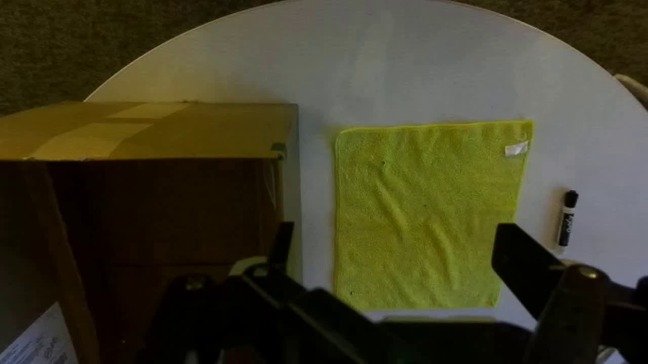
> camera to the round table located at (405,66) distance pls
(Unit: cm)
It's about 54.8 centimetres away.
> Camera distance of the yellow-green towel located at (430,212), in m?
Around 0.640 metres.
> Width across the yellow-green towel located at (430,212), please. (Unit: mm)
I'd say 310 millimetres.
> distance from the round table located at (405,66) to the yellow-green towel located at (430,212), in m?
Estimated: 0.249 metres.
